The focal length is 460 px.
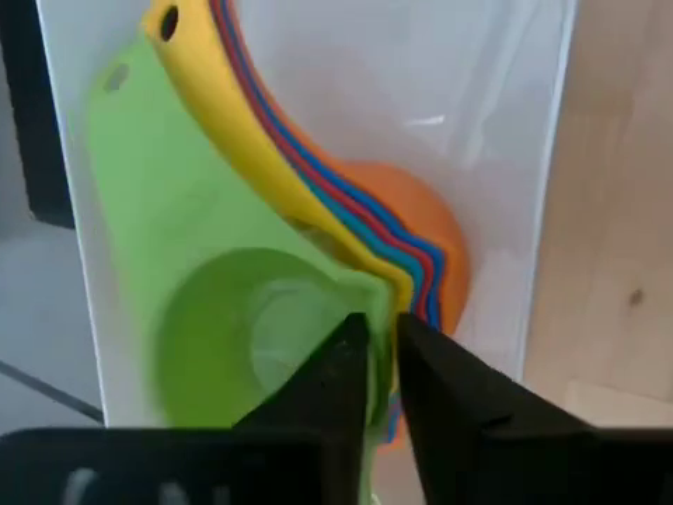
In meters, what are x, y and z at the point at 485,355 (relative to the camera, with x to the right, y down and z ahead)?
(0.057, 0.039, 0.171)

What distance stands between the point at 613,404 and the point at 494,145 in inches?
3.93

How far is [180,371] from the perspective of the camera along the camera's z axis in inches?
5.23

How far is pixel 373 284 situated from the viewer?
0.106 metres

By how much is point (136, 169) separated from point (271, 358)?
0.064 m

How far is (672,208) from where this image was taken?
0.134 m

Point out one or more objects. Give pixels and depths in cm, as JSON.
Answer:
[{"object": "green cup", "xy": [232, 330], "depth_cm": 13.0}]

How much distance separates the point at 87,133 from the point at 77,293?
5.944ft

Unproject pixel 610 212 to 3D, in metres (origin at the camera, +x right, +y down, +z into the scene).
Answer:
(0.087, -0.013, 0.142)

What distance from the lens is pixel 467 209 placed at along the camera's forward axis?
16.2 cm

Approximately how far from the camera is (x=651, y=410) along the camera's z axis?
0.150m

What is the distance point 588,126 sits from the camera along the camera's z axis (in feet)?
0.456

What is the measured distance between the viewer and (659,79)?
12.8 centimetres

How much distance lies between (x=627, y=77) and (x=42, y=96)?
69.22 inches

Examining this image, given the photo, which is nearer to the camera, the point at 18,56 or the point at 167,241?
the point at 167,241

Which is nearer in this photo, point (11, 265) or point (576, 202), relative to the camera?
point (576, 202)

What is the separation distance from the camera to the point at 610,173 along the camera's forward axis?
13.9 cm
